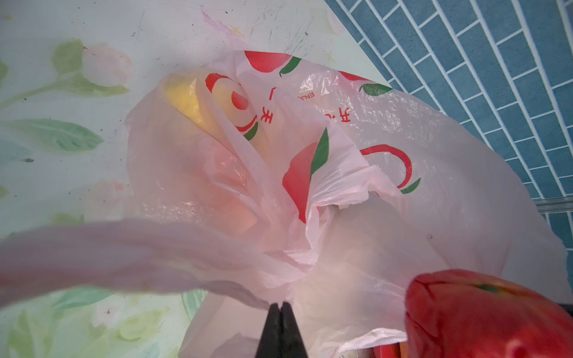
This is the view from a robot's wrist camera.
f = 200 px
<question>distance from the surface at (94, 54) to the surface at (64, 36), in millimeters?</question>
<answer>Close to 24 millimeters.</answer>
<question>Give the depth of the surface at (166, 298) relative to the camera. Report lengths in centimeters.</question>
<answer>Around 19.6 centimeters.</answer>
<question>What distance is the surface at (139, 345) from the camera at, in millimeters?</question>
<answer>180 millimeters.</answer>
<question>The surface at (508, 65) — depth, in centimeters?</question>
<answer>Around 42.9 centimeters.</answer>
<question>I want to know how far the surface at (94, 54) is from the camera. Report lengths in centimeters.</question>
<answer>The surface at (94, 54) sits about 20.1 centimeters away.</answer>
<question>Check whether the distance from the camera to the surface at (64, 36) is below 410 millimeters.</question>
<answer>Yes</answer>
